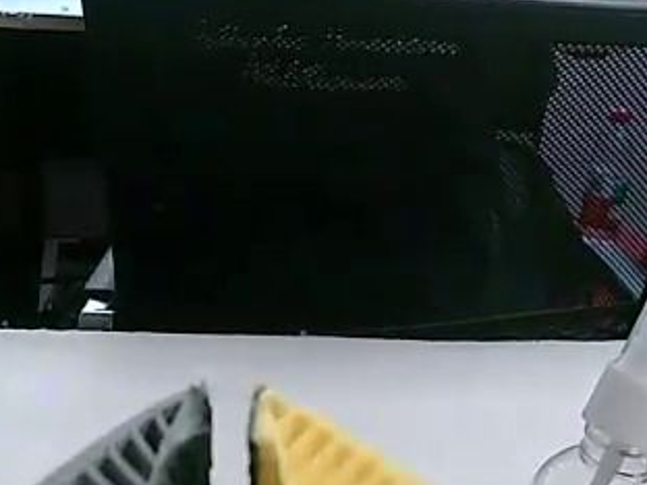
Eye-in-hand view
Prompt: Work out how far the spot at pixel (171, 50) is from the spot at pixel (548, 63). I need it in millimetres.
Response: Around 248 mm.

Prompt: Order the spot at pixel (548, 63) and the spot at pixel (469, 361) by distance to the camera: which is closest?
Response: The spot at pixel (469, 361).

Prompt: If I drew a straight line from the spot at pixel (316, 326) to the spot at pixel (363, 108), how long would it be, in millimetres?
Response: Around 199 mm.

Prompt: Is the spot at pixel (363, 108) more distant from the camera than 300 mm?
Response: Yes.

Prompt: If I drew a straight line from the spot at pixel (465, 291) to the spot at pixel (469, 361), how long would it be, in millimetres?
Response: Around 215 mm.

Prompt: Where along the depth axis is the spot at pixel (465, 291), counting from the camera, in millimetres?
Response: Around 744 mm.

